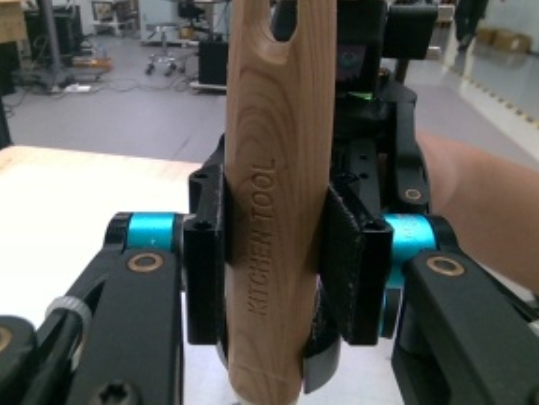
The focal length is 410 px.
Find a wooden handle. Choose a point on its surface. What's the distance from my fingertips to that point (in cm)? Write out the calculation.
Where the fingertips would meet: at (267, 202), depth ≈ 11.2 cm
Wooden handle: at (274, 190), depth ≈ 9.0 cm
Forward = object depth − fingertip depth = 9.0 − 11.2 = -2.2 cm
Right of the fingertips ≈ -0.1 cm
Down from the fingertips ≈ -0.4 cm
Straight-line distance = √(forward² + right² + down²) = √((-2.2)² + (-0.1)² + (-0.4)²) = 2.2 cm
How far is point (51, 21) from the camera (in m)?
3.25
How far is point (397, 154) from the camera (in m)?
0.16
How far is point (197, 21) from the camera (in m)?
4.92
